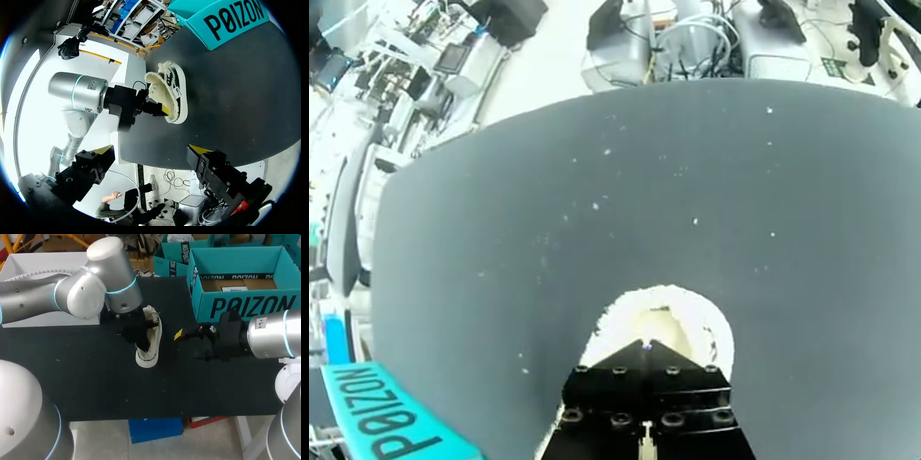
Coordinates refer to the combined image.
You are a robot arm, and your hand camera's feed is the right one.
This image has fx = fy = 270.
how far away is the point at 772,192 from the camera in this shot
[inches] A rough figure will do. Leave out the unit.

6

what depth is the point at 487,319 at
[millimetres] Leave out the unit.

217

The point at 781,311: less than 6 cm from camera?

no

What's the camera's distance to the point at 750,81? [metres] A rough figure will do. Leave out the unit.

0.17

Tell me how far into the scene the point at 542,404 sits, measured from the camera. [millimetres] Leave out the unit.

183

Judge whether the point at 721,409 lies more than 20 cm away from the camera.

no

